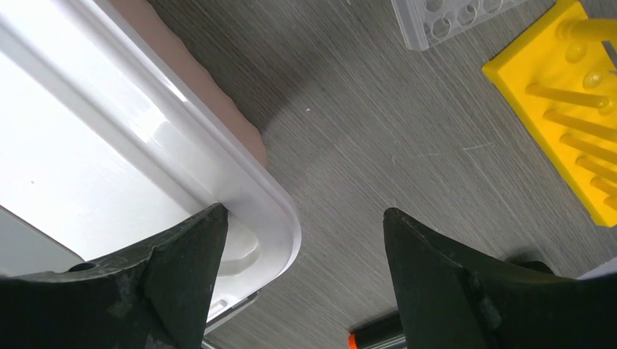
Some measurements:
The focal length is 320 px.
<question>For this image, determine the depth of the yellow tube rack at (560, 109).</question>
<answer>26.4 cm</answer>
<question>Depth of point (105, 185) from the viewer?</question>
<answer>14.1 cm</answer>
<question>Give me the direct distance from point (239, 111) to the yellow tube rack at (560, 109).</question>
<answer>27.5 cm</answer>
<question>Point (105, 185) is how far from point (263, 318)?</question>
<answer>30.1 cm</answer>
